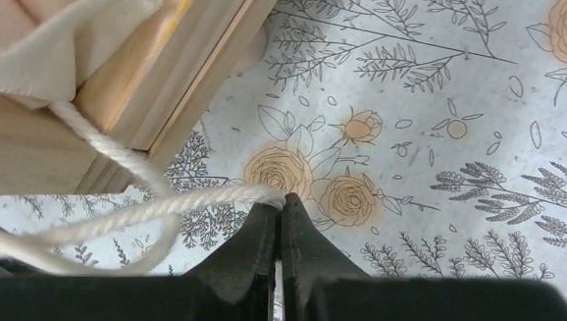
depth margin the spot at (470, 22) over the spot at (111, 54): 3.5 inches
farther target (the spot at (86, 114), the spot at (251, 165)): the spot at (251, 165)
true distance the spot at (297, 191) to the spot at (536, 14): 5.8 inches
the spot at (536, 14) depth value: 7.9 inches
distance between the spot at (251, 165) and the spot at (45, 133): 5.5 inches
the spot at (470, 22)–the spot at (111, 54) distance: 6.8 inches
nearer item, the spot at (45, 133) vs the spot at (297, 191): the spot at (45, 133)
